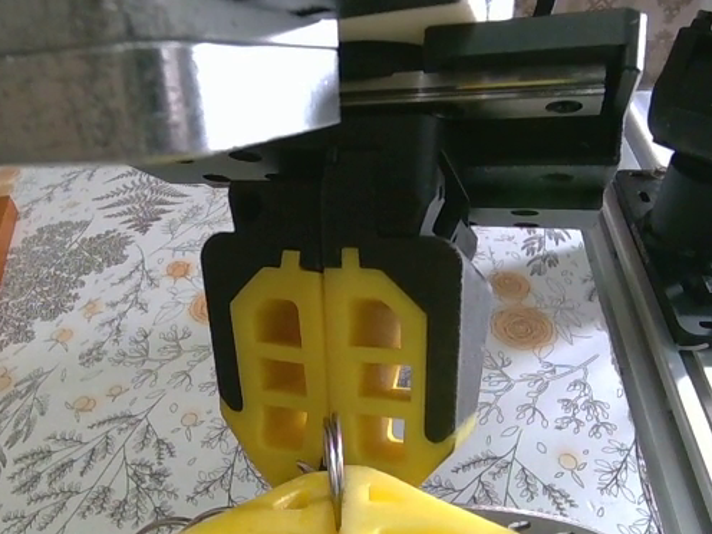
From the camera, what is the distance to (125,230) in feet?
1.516

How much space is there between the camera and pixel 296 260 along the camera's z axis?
10.5 centimetres

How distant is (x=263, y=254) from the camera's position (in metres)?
0.108

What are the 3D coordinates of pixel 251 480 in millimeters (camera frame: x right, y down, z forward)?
(-53, 108, 277)

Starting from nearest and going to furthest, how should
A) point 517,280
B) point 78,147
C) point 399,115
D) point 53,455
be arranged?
point 78,147
point 399,115
point 53,455
point 517,280

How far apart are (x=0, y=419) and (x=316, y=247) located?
30.2cm

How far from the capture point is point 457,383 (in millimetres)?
101

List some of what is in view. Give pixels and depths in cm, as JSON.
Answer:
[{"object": "metal housing", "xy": [152, 92], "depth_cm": 4.4}]

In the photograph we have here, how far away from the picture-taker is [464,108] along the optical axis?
0.102 m

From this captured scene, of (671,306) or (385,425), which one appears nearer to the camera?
(385,425)

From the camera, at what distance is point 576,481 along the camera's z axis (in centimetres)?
27.1

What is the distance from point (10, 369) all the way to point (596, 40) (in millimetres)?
374

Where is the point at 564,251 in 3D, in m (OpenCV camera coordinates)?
(0.152, -0.011, 0.416)

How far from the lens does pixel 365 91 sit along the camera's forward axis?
0.105 meters

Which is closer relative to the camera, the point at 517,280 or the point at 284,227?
the point at 284,227

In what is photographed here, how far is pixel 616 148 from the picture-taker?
108 mm

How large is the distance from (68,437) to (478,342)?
0.275 metres

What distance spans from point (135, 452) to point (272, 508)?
0.249 metres
